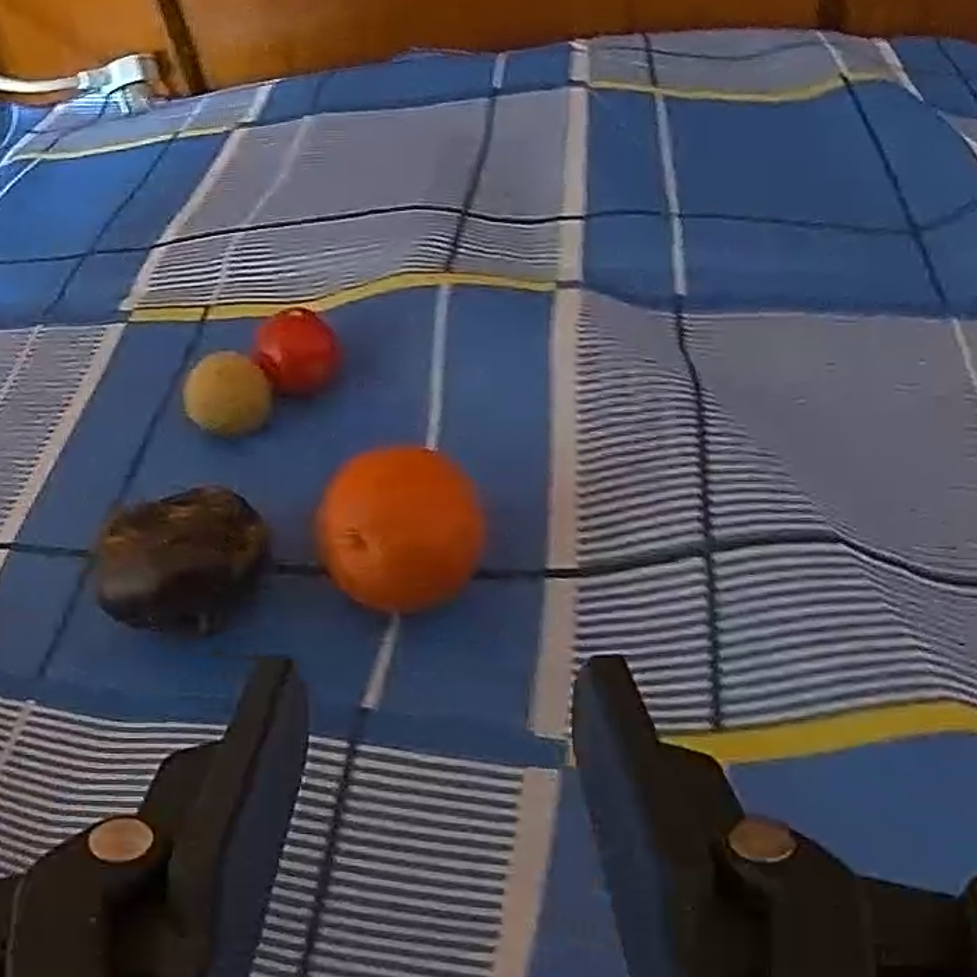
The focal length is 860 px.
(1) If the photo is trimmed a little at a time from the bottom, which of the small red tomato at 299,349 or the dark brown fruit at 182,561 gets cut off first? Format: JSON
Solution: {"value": "the dark brown fruit"}
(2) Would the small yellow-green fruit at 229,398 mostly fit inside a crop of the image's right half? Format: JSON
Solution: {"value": "no"}
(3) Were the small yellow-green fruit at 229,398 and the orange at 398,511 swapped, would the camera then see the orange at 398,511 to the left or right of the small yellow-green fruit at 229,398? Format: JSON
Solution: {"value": "left"}
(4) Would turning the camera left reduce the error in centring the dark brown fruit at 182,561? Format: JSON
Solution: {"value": "yes"}
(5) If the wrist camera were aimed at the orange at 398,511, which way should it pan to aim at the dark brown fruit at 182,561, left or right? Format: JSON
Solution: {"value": "left"}
